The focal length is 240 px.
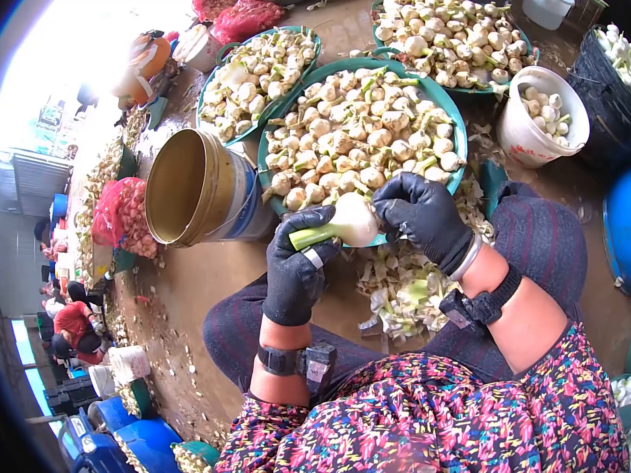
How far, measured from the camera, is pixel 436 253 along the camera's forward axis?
0.221 meters

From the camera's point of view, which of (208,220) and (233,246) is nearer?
(208,220)

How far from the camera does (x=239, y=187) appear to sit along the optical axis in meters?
0.596

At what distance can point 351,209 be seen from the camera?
273 mm

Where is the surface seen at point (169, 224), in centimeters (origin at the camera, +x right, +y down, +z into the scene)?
(-43.9, -3.4, 63.3)

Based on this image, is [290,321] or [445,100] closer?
[290,321]

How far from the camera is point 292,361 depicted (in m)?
0.275

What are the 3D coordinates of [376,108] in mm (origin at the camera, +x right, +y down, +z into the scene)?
(150, -332, 551)

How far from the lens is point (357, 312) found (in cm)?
69.8

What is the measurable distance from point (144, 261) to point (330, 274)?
109.2 cm

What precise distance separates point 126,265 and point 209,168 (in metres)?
1.181

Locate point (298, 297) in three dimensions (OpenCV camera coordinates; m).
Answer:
(-0.020, 0.068, 0.265)

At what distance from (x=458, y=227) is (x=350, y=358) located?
11.46 inches

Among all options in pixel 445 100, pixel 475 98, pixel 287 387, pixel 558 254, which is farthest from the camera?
pixel 475 98

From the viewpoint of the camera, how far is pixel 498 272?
0.188m

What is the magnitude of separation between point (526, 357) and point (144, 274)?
61.44 inches

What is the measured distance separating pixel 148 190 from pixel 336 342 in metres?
0.654

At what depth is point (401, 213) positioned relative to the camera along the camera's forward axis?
0.769 ft

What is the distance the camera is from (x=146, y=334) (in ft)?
3.656

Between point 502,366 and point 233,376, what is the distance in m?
0.420

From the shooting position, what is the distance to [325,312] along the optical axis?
756 millimetres

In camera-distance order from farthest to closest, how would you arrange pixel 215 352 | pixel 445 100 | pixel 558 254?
pixel 445 100 > pixel 215 352 > pixel 558 254

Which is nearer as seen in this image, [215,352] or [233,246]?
[215,352]
